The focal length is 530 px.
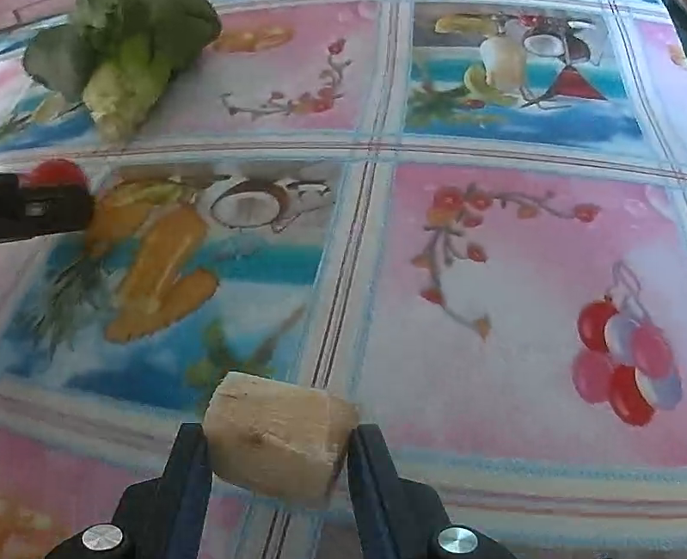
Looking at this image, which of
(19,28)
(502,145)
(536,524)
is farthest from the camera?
(19,28)

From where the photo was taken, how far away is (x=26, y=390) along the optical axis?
0.536 ft

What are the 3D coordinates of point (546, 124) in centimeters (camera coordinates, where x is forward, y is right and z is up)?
(23.3, 9.8, 7.4)

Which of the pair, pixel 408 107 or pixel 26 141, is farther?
pixel 26 141

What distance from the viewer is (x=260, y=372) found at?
0.533 feet

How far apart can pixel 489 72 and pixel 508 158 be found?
0.07 m

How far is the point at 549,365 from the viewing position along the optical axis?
154 millimetres

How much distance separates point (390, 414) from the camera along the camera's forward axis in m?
0.15

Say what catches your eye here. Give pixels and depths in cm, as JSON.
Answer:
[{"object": "leafy green vegetable", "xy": [118, 50], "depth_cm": 24.8}, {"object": "red fruit", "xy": [55, 174], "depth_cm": 18.9}]

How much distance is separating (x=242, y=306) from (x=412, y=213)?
2.91 inches

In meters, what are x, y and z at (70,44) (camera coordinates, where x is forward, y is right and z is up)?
(0.246, -0.148, 0.134)

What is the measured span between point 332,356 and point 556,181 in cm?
12.1

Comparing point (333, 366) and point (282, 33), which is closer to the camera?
point (333, 366)

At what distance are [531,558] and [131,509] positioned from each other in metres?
0.10

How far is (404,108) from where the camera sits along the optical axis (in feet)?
0.82

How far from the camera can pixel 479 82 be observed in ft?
0.85

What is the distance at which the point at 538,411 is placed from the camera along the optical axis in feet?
0.47

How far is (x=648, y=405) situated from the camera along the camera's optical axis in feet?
0.46
